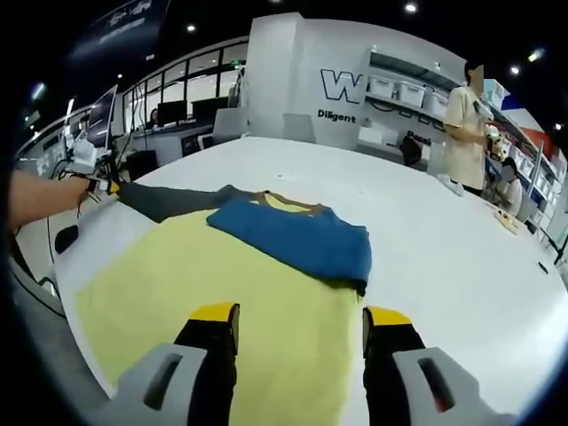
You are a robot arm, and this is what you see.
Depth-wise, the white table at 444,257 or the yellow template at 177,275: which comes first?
The yellow template is the nearer one.
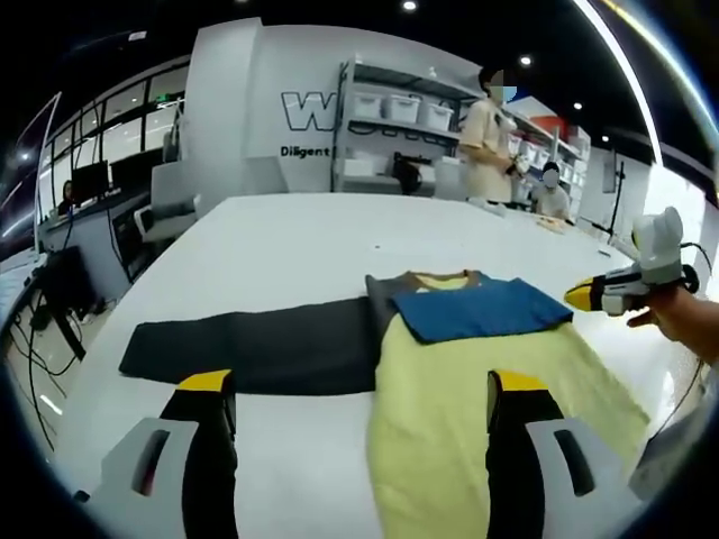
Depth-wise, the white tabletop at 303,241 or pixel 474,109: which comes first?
The white tabletop at 303,241 is the nearer one.
